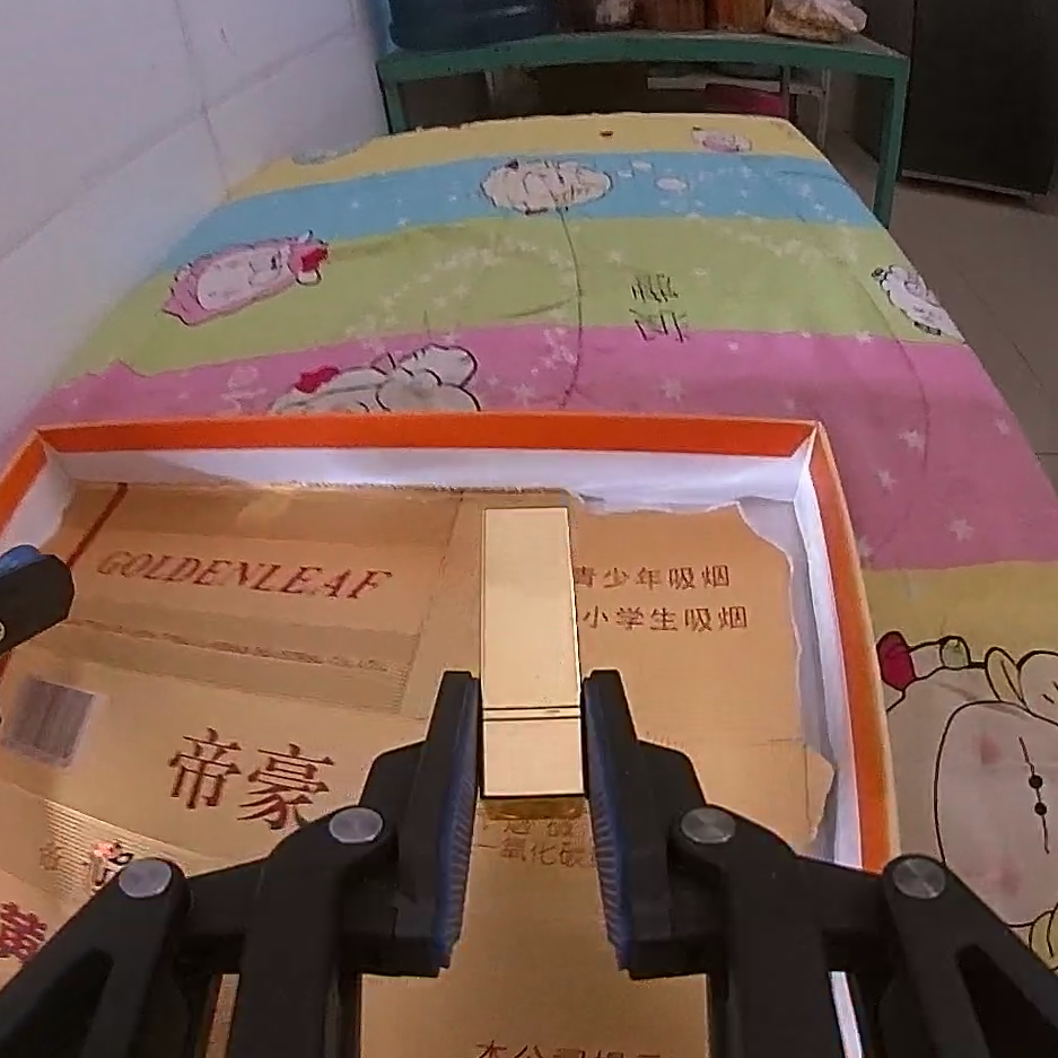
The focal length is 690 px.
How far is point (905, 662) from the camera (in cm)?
17.4
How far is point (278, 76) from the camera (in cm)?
60.7
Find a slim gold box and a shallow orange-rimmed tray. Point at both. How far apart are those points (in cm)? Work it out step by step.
Slim gold box: pixel (530, 627), depth: about 12.4 cm
Shallow orange-rimmed tray: pixel (428, 434), depth: about 21.6 cm
Difference across the image: about 5.6 cm
Depth difference = 21.6 - 12.4 = 9.2 cm
Straight-line distance = sqrt(difference across the image^2 + depth difference^2) = sqrt(5.6^2 + 9.2^2) = 10.8 cm
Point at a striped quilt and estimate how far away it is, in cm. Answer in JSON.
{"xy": [655, 278], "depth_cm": 32.5}
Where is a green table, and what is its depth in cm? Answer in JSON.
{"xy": [645, 49], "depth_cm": 84.4}
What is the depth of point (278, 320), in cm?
33.6
